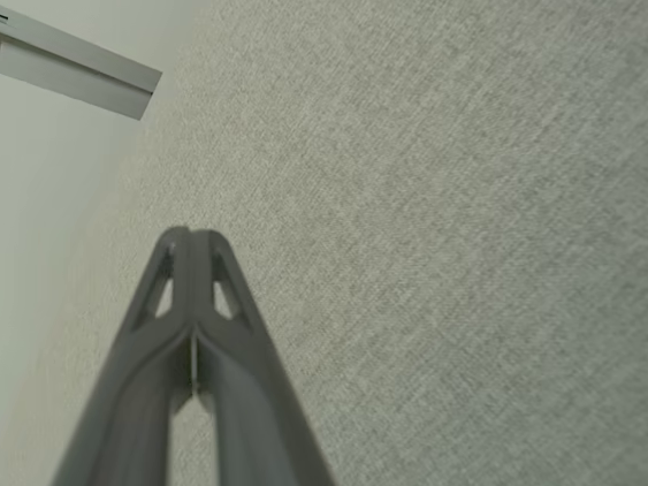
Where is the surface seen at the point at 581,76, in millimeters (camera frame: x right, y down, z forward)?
(61, -41, 155)

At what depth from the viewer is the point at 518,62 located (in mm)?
169

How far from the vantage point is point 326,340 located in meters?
0.20

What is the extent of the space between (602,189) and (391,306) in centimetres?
6.5

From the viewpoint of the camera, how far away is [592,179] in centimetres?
14.9

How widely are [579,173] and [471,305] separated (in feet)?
0.14

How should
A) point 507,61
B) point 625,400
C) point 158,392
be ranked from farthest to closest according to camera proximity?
point 507,61 > point 625,400 > point 158,392

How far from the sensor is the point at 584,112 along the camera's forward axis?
153mm

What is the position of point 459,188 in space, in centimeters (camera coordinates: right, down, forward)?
(3.7, -1.6, 17.5)

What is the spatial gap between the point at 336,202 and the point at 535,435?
0.326 ft

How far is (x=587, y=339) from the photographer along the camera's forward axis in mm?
143

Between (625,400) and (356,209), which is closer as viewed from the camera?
(625,400)

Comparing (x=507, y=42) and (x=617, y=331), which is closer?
(x=617, y=331)

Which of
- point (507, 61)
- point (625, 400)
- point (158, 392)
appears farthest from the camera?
point (507, 61)

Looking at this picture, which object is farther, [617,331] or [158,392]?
[617,331]

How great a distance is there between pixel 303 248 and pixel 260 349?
5.82 inches

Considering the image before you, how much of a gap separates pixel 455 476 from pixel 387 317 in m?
0.05

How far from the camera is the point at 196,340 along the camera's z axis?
0.08 metres

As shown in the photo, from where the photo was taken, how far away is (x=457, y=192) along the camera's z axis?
176 mm

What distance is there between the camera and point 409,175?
0.628 ft

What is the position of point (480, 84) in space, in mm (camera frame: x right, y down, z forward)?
(44, -46, 178)

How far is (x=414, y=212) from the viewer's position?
7.31 inches
